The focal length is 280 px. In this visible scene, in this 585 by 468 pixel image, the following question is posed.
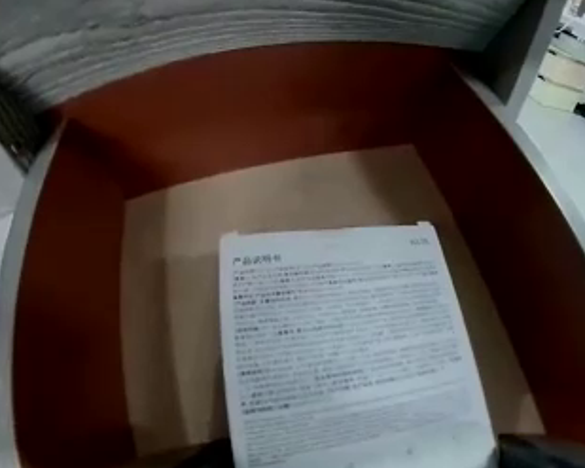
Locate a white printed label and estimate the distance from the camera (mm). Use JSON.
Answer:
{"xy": [345, 368], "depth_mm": 85}

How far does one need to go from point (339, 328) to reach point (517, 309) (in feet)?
0.28

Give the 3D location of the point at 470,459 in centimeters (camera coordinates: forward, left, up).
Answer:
(6.3, -5.7, -7.4)

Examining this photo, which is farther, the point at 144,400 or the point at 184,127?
the point at 184,127

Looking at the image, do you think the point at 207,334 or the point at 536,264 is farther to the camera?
the point at 207,334

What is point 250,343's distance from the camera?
3.67 inches

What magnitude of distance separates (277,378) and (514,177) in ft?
0.40

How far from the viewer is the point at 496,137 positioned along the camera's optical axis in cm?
10.6

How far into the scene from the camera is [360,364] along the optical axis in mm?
85

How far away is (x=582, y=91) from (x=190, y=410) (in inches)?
128.97

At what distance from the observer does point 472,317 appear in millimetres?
114

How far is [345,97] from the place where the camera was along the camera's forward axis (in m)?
0.15

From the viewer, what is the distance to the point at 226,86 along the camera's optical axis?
0.13 m

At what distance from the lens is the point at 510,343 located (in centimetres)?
10.3

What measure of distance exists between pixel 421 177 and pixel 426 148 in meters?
0.02

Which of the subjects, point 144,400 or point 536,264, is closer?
point 536,264

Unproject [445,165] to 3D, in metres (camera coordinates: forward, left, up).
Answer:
(0.147, -0.083, 0.042)

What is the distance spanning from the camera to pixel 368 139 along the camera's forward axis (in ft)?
0.58
